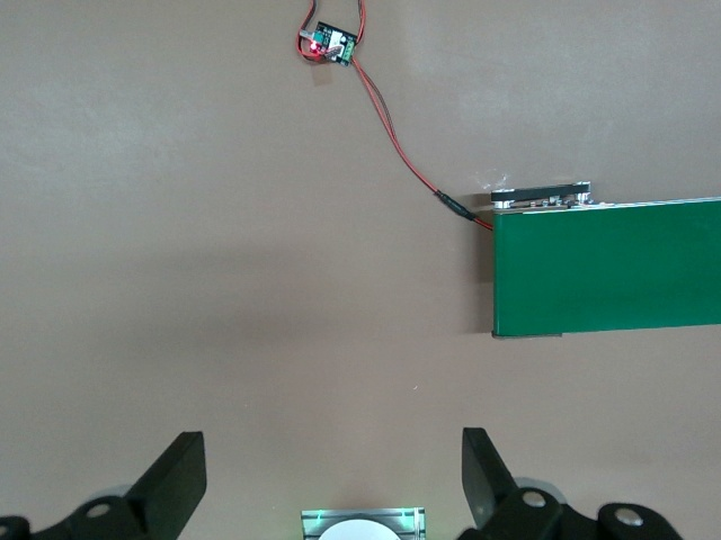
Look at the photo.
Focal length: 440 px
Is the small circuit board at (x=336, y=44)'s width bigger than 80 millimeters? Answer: no
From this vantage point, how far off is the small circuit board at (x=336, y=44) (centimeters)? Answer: 50.5 centimeters
